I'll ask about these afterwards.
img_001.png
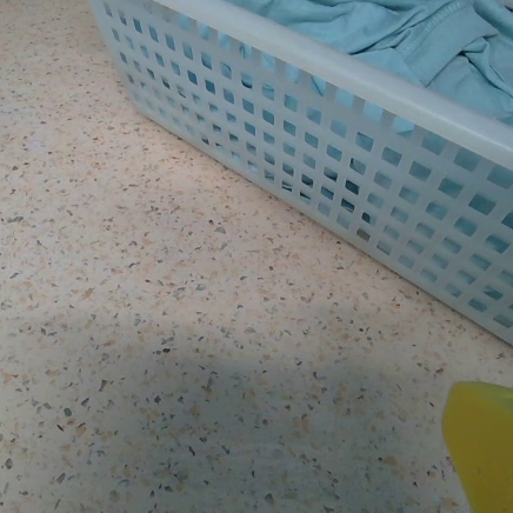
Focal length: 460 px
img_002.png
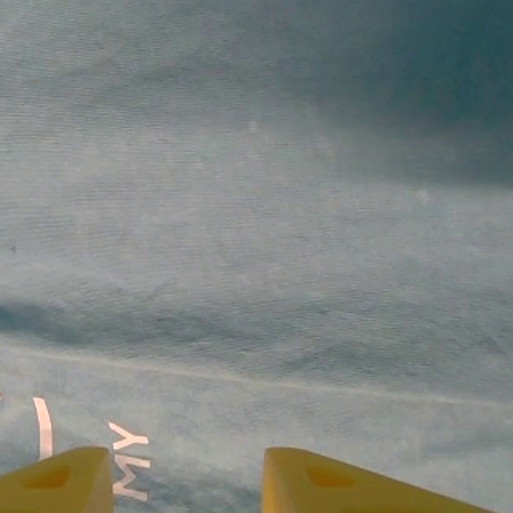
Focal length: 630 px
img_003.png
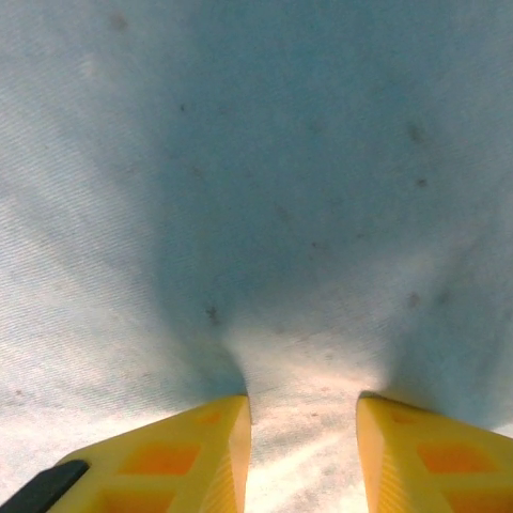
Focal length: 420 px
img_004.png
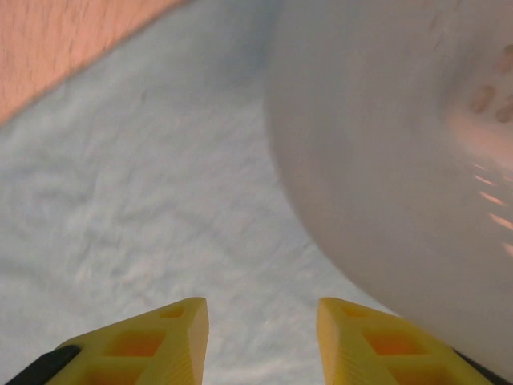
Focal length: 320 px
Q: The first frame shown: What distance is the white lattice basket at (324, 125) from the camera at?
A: 15.8 centimeters
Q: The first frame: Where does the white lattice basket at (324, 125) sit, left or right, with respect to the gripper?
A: right
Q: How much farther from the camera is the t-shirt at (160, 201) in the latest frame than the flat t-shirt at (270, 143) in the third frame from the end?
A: 5.6 centimeters
